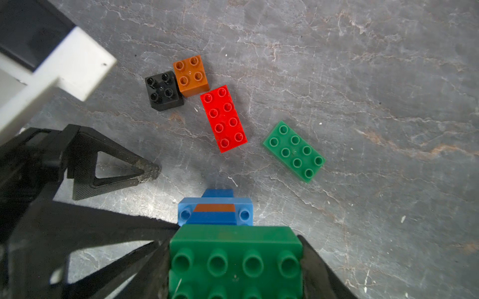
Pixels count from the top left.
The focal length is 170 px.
how much to move the arm left or right and up or down so it lines up with the green oblong brick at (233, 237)
Use cm. Reply in plain English. Answer: 0.1 centimeters to the left and 1.3 centimeters up in the tool frame.
